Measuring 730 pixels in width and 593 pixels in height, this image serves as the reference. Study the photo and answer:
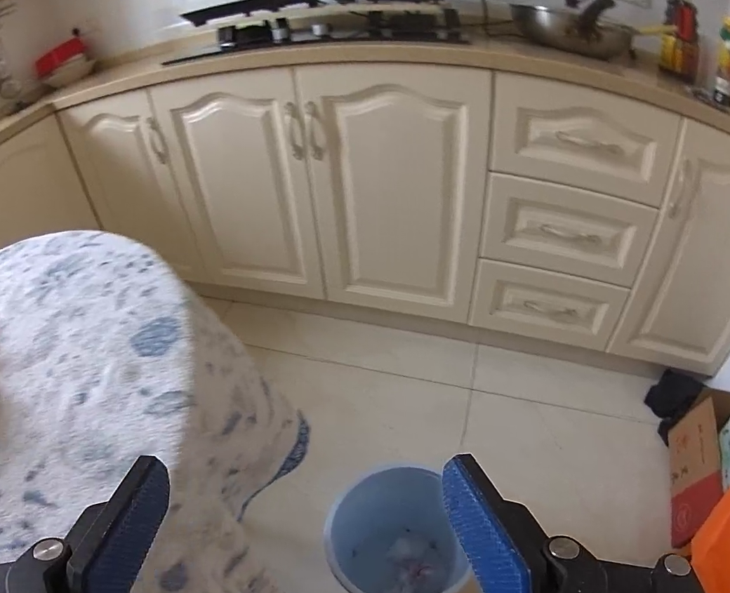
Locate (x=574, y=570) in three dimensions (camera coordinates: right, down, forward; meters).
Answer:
(0.042, 0.050, 0.063)

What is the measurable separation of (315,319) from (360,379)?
260mm

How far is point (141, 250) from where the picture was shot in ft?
1.186

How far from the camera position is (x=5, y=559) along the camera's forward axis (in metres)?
0.142

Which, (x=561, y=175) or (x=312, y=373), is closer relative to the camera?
(x=561, y=175)

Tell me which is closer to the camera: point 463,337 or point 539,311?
point 539,311

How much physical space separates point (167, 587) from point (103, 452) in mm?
86

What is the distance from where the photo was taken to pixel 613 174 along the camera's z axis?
754mm

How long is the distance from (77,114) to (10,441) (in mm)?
1160

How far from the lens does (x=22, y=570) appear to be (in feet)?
0.157

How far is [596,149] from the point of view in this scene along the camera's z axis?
0.738m

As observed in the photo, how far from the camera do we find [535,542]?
0.242 feet

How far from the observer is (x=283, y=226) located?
109.1 cm

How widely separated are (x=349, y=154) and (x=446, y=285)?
0.399 m

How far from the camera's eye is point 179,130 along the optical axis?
38.02 inches

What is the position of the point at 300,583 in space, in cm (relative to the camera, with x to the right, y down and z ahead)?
(-11.1, 55.8, 70.9)

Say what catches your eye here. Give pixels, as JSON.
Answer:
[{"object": "pale blue bin", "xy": [354, 580]}]

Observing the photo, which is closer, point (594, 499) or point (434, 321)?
point (594, 499)
